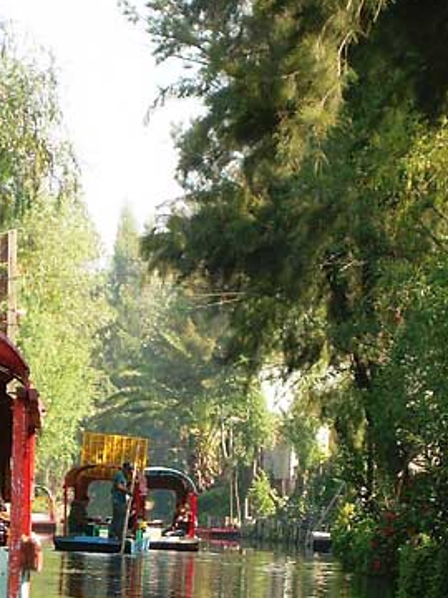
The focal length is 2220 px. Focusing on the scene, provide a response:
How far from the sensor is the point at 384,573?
136 feet

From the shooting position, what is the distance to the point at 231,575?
44922 mm

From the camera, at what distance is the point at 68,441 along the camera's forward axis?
71.3 metres

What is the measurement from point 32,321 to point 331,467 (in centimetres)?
2119

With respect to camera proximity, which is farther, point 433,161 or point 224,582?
point 224,582

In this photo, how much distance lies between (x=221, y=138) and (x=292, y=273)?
17.9 metres

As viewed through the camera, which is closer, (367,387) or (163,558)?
(367,387)

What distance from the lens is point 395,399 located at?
28.0 meters

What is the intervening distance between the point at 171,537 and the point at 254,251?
27.3 meters

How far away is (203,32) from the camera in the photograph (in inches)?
1649

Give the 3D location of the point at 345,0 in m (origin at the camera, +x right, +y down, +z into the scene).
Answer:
(0.93, -2.27, 17.18)

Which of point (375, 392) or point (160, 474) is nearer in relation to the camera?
point (375, 392)

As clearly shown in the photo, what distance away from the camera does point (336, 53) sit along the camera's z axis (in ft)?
56.9

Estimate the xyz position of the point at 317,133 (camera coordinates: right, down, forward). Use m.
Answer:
(0.72, -1.27, 17.34)

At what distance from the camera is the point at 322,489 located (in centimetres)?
7540

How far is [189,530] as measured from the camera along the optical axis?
65.9 m

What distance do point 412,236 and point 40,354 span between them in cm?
2501

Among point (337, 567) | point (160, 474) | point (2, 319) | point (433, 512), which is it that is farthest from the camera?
point (160, 474)

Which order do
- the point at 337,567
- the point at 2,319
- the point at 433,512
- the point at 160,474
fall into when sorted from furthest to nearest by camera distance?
the point at 160,474, the point at 337,567, the point at 433,512, the point at 2,319

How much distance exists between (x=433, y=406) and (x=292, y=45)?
401 inches

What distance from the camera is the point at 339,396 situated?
4588 centimetres

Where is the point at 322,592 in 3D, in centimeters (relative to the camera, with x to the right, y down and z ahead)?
(170, 503, 3810)

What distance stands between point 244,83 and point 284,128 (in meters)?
0.74
